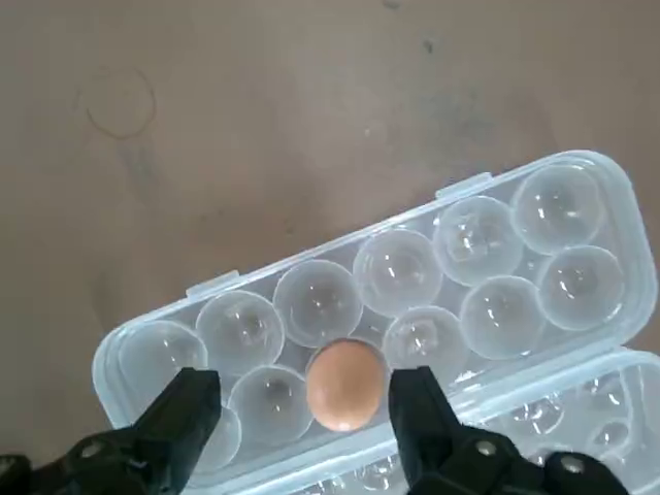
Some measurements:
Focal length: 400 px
If you stretched a string from the surface at x=450, y=420 straight to the surface at x=242, y=235, how long would it be? Roughly is fine.
approximately 18 cm
Quick one: depth of the surface at x=177, y=83? Roughly is fine.
approximately 24 cm
How far into the scene is the surface at x=485, y=248, counting from the camera? Roughly is fine.
approximately 23 cm
Find the real distance, not the image one, between the surface at x=234, y=224 and the surface at x=177, y=83. Roughly is fine.
approximately 9 cm
Tell me how far into the scene the surface at x=450, y=420 sits, measured from the camera. Roughly is fine.
approximately 10 cm
Depth estimate for the surface at x=116, y=168, please. Roughly is fine.
approximately 24 cm
Say the depth of the surface at x=337, y=337. Roughly is fine.
approximately 23 cm
